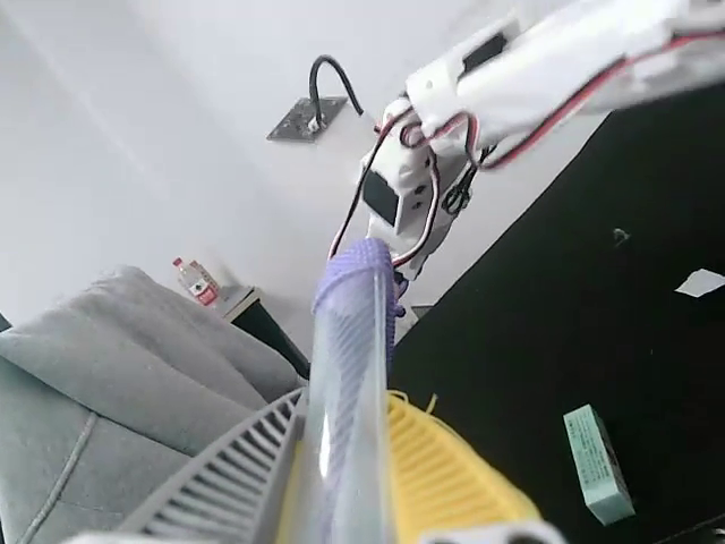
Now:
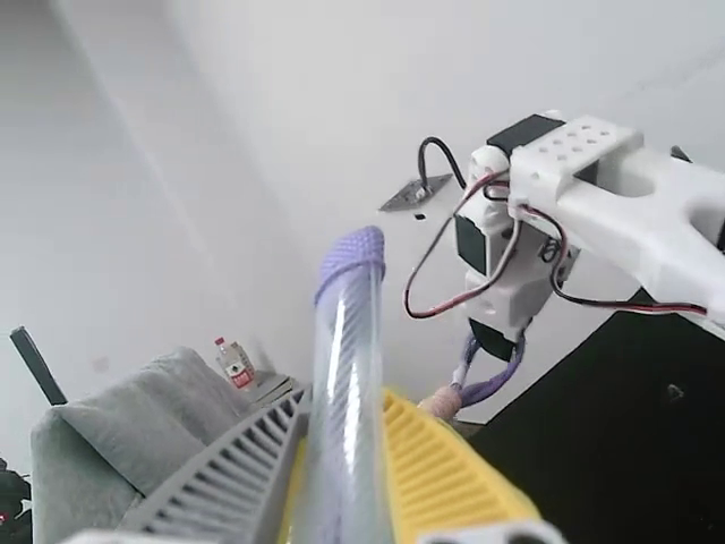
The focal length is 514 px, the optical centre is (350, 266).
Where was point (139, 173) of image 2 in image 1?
[92, 132]
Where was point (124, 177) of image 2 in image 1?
[76, 137]
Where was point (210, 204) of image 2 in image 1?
[171, 156]
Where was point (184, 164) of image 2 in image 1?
[136, 117]
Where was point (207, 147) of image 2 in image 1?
[159, 95]
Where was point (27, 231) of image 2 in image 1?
out of view
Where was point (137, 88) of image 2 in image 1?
[74, 40]
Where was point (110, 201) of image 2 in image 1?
[66, 164]
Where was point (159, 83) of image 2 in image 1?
[96, 30]
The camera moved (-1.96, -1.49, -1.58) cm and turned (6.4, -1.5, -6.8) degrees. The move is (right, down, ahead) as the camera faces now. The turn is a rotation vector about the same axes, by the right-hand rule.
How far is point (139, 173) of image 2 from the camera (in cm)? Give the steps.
Match in image 1: (92, 132)
Lens distortion: small
Without the rotation = (92, 132) rotated by (-6.4, 1.5, 6.8) degrees = (128, 165)
Shift in x = 128 - 139 = -11 px
Pixels from centre = 128 - 350 = -222 px
Depth = (focal length * move right - pixels from centre * move ahead) / shift = (514 * (-1.96) - (-222) * (-1.58)) / (-11) = (-1007.44 - 350.76) / (-11) = -1358.2 / (-11) = 123.5 cm
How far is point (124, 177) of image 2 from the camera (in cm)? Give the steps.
Match in image 1: (76, 137)
Lens distortion: small
Without the rotation = (76, 137) rotated by (-6.4, 1.5, 6.8) degrees = (113, 168)
Shift in x = 113 - 124 = -11 px
Pixels from centre = 113 - 350 = -237 px
Depth = (focal length * move right - pixels from centre * move ahead) / shift = (514 * (-1.96) - (-237) * (-1.58)) / (-11) = (-1007.44 - 374.46) / (-11) = -1381.9 / (-11) = 125.6 cm
